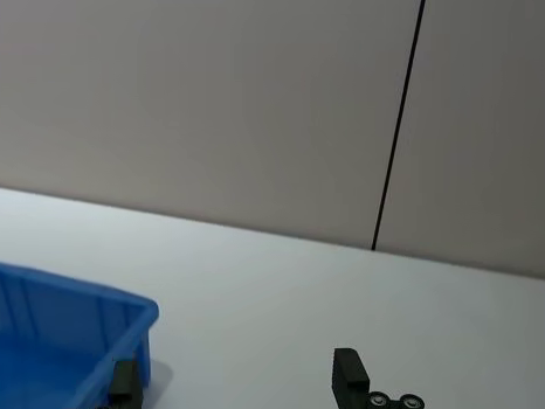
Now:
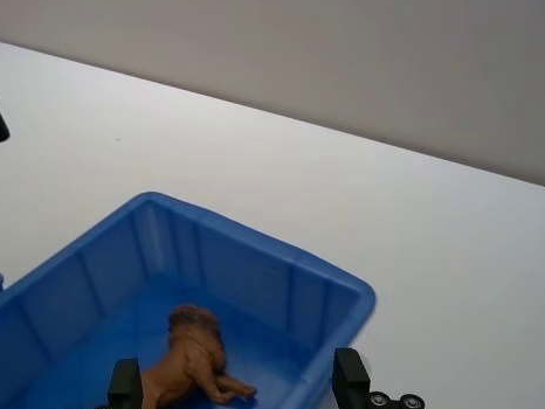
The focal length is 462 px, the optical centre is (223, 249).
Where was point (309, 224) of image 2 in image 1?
[126, 281]
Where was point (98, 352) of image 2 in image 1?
out of view
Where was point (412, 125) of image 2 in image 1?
[203, 203]
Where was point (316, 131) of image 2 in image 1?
[133, 214]
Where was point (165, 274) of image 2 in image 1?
[1, 332]
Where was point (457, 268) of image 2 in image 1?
[237, 296]
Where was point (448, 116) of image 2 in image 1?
[226, 193]
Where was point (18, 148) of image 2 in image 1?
out of view
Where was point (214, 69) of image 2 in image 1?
[43, 172]
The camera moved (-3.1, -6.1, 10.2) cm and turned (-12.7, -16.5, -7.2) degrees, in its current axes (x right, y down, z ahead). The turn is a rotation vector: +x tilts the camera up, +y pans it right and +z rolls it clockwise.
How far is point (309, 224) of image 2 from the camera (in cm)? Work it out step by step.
Match in image 1: (126, 281)
Lens distortion: small
With the camera's turn undone = (126, 281) rotated by (12.7, 16.5, 7.2) degrees = (264, 174)
Shift in y = 174 - 224 = -50 px
Pixels from centre = 174 - 249 = -75 px
Depth = (focal length * move down - pixels from centre * move ahead) / shift = (462 * (-6.1) - (-75) * 10.2) / (-50) = (-2818.2 - (-765)) / (-50) = -2053.2 / (-50) = 41.1 cm
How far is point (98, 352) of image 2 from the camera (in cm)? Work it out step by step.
Match in image 1: out of view, so can't triangulate
Depth ~ 31.4 cm
